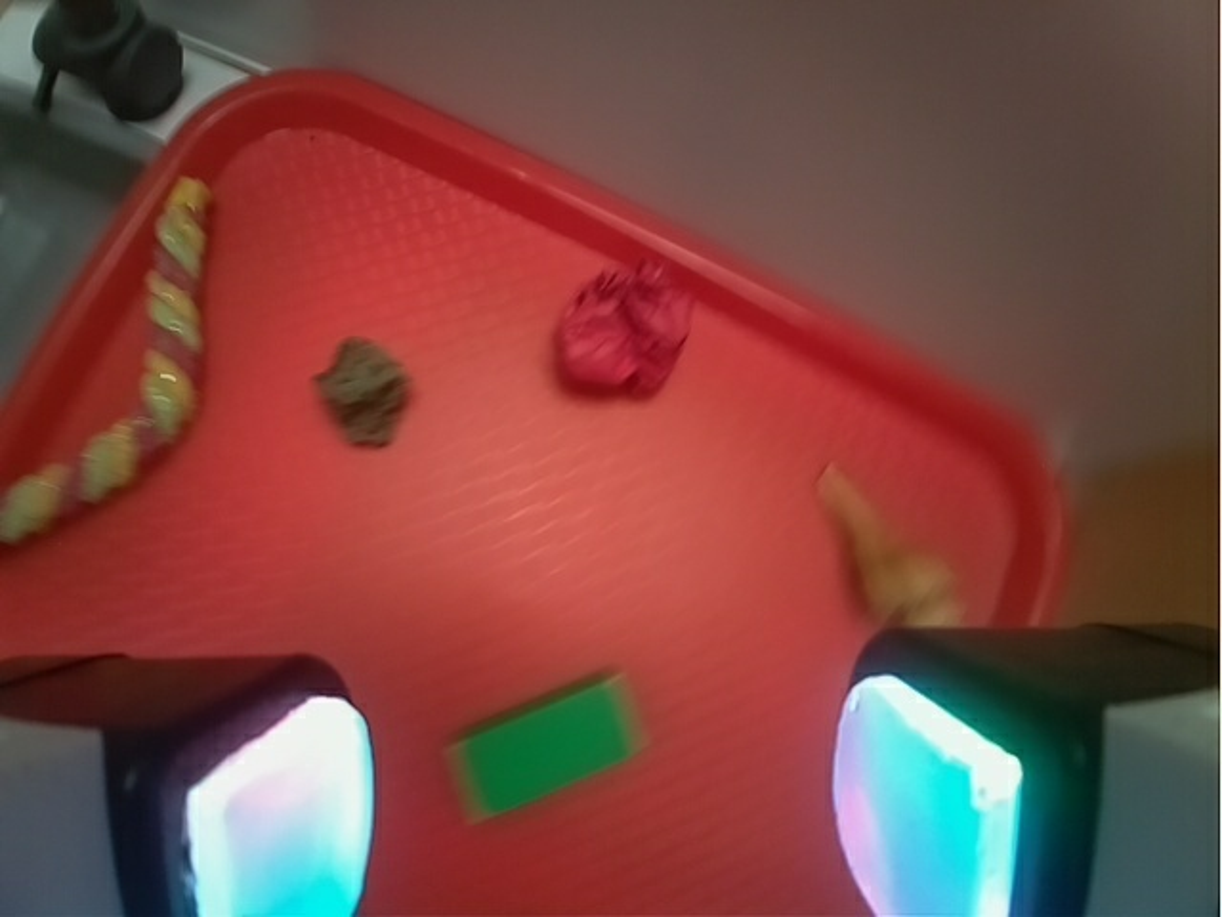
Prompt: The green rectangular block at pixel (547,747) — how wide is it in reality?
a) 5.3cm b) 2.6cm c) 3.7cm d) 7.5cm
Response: c

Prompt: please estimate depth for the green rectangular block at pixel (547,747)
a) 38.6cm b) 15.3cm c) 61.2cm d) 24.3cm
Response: d

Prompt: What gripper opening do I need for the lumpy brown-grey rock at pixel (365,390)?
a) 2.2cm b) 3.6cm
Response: b

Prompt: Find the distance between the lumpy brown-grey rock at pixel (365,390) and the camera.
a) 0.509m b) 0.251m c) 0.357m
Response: b

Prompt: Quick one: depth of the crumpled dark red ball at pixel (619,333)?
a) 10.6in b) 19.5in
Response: a

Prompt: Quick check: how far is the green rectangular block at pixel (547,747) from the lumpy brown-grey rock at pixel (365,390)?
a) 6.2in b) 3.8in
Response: a

